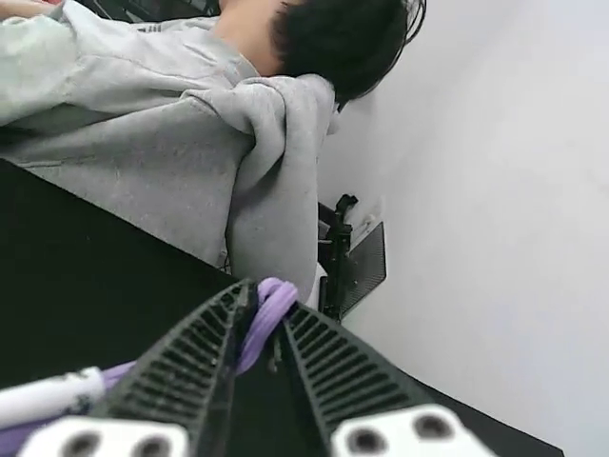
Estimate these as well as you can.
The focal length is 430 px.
<question>Does the spot at pixel column 483, row 191 lie beyond 1 m of the camera? Return a boolean.</question>
<answer>false</answer>
<question>Does the spot at pixel column 412, row 222 lie beyond 0.61 m of the camera? Return a boolean.</question>
<answer>true</answer>
<question>Does the spot at pixel column 582, row 171 lie beyond 0.82 m of the camera? Return a boolean.</question>
<answer>false</answer>
<question>Does the spot at pixel column 270, row 185 lie beyond 1 m of the camera? Return a boolean.</question>
<answer>false</answer>
<question>Does the spot at pixel column 15, row 333 lie beyond 0.7 m of the camera? Return a boolean.</question>
<answer>false</answer>
<question>Does the spot at pixel column 513, row 225 lie beyond 0.33 m of the camera? Return a boolean.</question>
<answer>true</answer>
<question>Compute the depth of the spot at pixel column 234, row 325 in camera coordinates. I need it in metres. Round it. Digits only.</question>
<answer>0.11</answer>
